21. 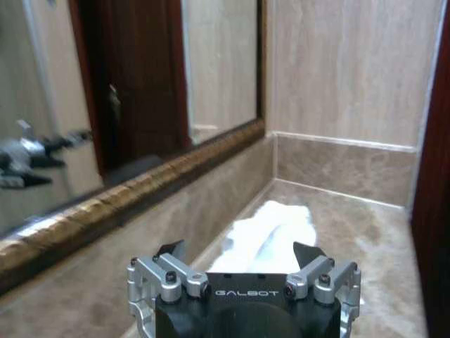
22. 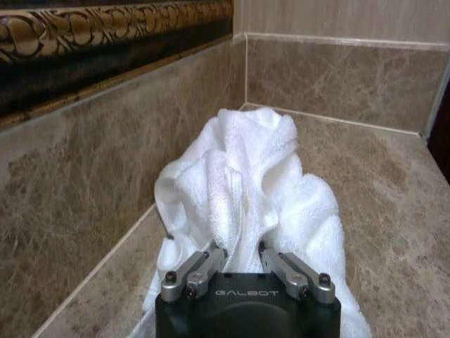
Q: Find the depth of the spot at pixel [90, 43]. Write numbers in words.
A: One hundred eighty-one millimetres.
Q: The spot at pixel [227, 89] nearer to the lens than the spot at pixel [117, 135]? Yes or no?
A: No.
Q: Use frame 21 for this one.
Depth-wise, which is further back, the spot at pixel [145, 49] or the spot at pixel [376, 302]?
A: The spot at pixel [145, 49].
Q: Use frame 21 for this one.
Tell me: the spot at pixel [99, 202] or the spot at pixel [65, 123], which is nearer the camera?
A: The spot at pixel [99, 202].
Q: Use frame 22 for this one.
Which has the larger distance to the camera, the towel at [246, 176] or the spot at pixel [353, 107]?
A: The spot at pixel [353, 107].
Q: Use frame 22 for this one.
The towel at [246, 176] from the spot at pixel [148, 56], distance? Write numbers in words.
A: One hundred fifty millimetres.
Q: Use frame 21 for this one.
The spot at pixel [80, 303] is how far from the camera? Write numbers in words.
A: Two hundred seventy-six millimetres.
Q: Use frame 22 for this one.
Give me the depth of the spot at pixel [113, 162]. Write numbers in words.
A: Two hundred twenty-seven millimetres.
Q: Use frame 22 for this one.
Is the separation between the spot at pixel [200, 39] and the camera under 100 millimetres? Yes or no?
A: No.
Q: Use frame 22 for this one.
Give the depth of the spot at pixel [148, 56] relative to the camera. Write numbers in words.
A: Two hundred fifty millimetres.
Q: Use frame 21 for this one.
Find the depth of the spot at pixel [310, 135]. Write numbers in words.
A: Six hundred ninety-six millimetres.
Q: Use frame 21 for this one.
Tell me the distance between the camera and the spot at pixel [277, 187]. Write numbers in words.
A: Seven hundred twenty-one millimetres.
